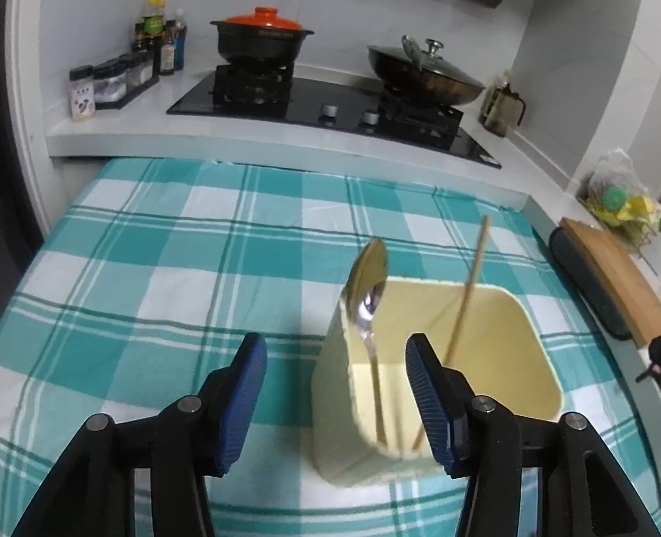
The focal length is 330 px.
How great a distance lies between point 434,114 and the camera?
73.2 centimetres

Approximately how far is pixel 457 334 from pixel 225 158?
18.12 inches

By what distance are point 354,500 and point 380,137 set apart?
0.615 m

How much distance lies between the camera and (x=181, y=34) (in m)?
0.720

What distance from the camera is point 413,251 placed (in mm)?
468

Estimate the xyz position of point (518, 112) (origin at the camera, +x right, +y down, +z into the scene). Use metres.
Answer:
(0.634, -0.521, 0.879)

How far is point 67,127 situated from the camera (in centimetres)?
44.2

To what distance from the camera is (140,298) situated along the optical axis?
31.1 centimetres

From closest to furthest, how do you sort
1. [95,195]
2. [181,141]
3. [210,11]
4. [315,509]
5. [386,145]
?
[315,509] → [95,195] → [181,141] → [386,145] → [210,11]

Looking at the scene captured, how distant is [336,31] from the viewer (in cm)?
83.5

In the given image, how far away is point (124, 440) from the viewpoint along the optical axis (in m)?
0.064

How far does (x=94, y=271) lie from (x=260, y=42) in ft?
1.876

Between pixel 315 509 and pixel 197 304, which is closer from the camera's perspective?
pixel 315 509

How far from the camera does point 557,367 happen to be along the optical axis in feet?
1.170

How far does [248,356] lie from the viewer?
0.335 ft

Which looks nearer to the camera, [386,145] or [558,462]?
[558,462]

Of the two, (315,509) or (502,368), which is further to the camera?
(502,368)

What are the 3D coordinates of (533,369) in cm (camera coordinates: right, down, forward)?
(16.1, 8.2, 21.6)

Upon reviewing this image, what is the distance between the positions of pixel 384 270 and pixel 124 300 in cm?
27.7

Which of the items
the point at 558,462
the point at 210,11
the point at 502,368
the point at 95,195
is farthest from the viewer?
the point at 210,11

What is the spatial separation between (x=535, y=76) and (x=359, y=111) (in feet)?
2.224

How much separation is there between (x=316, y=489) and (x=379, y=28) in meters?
1.135

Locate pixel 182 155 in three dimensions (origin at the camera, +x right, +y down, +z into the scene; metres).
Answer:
(-0.260, -0.196, 0.506)
